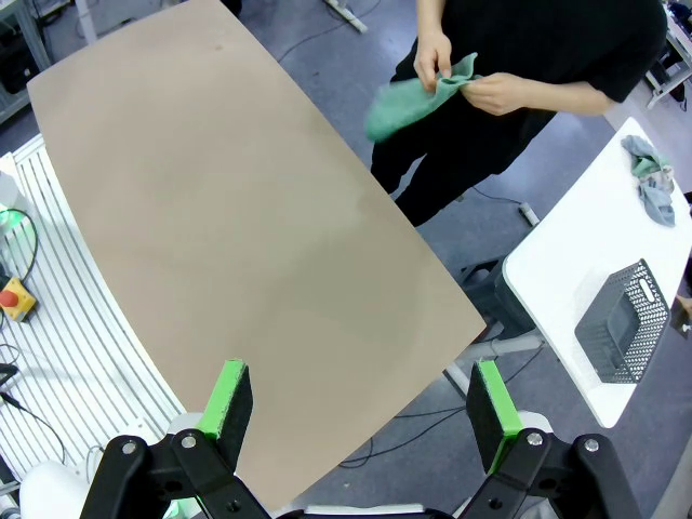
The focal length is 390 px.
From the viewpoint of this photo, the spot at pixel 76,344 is 0.729 m away.
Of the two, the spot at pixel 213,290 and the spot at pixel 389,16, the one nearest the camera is the spot at pixel 213,290.
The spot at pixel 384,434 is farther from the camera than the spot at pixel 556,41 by 1.025 m.
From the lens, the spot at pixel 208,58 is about 0.846 m away.
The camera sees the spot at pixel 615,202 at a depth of 1.101 m.
